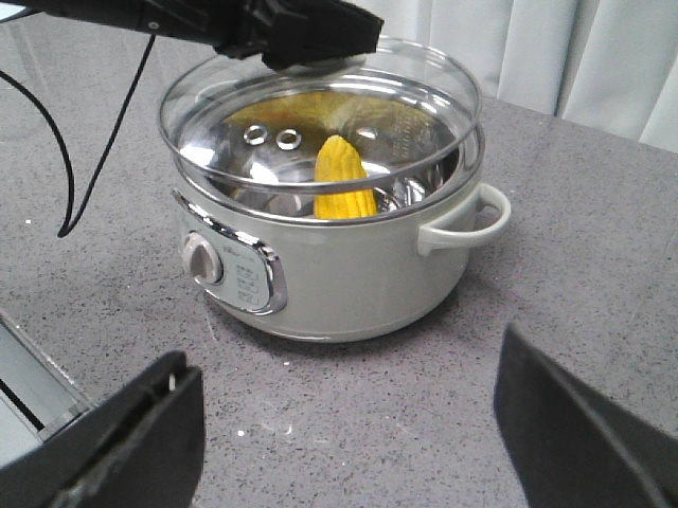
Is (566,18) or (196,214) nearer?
(196,214)

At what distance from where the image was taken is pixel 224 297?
1.261 ft

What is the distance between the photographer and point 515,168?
0.615m

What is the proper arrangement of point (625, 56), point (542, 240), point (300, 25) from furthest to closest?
point (625, 56) > point (542, 240) > point (300, 25)

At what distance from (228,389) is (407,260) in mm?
164

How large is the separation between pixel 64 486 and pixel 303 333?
1.034ft

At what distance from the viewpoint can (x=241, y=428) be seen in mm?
363

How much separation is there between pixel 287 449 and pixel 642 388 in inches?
10.30

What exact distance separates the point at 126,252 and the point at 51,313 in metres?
0.087

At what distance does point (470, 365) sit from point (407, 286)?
90 millimetres

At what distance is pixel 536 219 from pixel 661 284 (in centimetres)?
12.6

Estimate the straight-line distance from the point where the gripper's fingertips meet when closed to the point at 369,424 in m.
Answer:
0.267

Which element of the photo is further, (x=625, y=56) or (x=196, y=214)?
(x=625, y=56)

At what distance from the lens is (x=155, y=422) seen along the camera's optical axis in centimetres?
9.1

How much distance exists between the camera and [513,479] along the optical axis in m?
0.335

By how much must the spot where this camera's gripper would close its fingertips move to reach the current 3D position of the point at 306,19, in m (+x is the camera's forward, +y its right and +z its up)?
(0.187, -0.020, 0.161)

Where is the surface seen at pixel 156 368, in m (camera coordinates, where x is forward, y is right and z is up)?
(0.102, -0.035, -0.025)

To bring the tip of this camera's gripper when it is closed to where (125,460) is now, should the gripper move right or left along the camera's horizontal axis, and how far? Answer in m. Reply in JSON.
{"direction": "left", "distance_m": 0.035}

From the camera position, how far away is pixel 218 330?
43.0 centimetres

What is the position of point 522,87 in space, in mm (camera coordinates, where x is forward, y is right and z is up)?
(716, 255, 211)

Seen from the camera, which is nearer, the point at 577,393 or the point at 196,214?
the point at 577,393

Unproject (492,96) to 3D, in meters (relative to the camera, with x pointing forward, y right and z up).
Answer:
(0.755, 0.225, 0.209)

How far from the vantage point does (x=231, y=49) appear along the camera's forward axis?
0.319 m

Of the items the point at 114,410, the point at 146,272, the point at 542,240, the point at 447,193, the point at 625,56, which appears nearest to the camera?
the point at 114,410

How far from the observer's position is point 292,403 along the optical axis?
0.377 m

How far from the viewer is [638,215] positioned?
54.5 cm

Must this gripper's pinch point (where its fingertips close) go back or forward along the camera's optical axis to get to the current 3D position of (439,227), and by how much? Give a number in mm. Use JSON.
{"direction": "forward", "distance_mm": 225}
